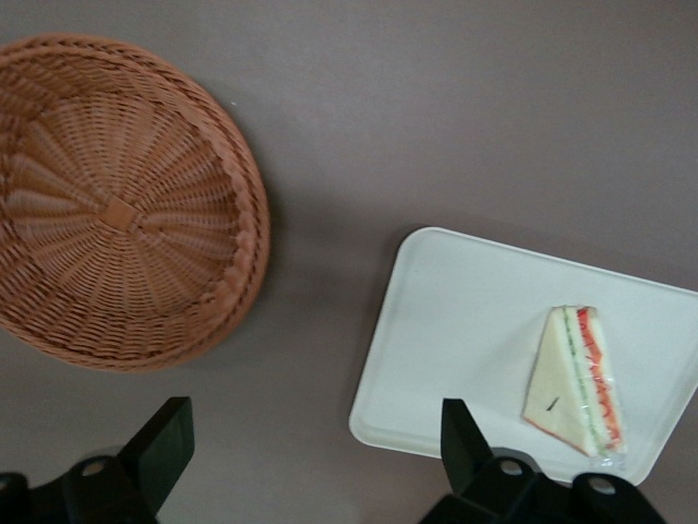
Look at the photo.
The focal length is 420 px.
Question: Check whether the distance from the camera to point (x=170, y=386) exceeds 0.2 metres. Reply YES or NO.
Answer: YES

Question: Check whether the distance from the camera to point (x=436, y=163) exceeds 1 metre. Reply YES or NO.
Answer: NO

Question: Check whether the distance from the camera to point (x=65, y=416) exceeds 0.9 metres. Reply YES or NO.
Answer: NO

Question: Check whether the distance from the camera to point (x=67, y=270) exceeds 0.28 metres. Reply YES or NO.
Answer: YES

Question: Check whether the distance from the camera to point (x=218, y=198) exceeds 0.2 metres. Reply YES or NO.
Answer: YES

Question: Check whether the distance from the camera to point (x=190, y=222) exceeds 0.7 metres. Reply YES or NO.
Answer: NO

